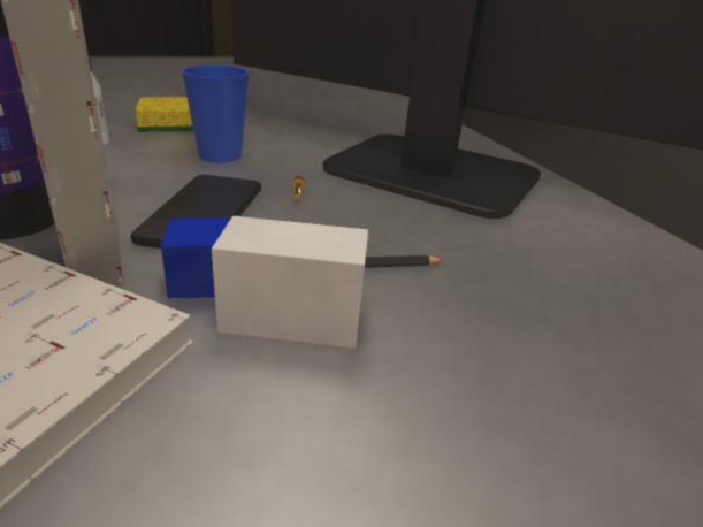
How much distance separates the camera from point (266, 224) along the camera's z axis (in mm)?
319

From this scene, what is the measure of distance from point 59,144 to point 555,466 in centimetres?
32.8

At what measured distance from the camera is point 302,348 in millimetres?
314

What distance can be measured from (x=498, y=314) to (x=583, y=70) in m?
0.268

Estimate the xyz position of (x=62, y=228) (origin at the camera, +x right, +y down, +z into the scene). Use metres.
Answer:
(-0.190, -0.023, 0.322)

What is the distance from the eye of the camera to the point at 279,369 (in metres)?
0.296

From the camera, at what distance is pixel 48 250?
1.277 feet

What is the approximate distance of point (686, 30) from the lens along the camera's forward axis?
17.03 inches

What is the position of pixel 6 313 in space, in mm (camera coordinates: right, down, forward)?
(-203, 29, 286)

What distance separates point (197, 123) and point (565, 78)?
15.07 inches

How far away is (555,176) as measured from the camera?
624 millimetres

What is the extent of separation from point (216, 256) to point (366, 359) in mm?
110

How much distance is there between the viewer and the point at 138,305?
303 millimetres

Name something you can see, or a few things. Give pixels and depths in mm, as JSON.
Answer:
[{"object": "block", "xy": [289, 281], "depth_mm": 296}, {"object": "monitor", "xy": [540, 68], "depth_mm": 497}, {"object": "sponge", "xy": [162, 115], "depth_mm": 659}, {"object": "cube", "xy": [190, 257], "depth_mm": 334}]

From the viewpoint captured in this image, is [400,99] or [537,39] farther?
[400,99]

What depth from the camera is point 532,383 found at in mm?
305
